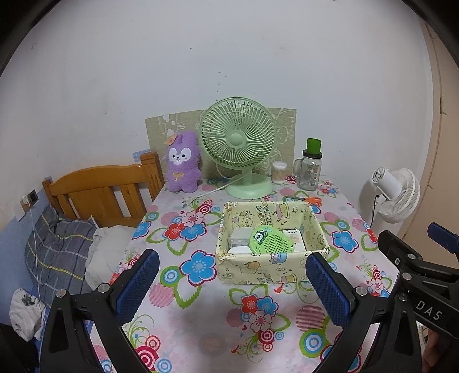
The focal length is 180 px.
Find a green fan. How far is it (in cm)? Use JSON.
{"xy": [238, 131], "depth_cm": 43.0}
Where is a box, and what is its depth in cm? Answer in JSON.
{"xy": [235, 268], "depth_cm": 28.7}
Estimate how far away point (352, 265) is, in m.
0.320
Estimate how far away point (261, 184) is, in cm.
62.5
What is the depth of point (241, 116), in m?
0.416
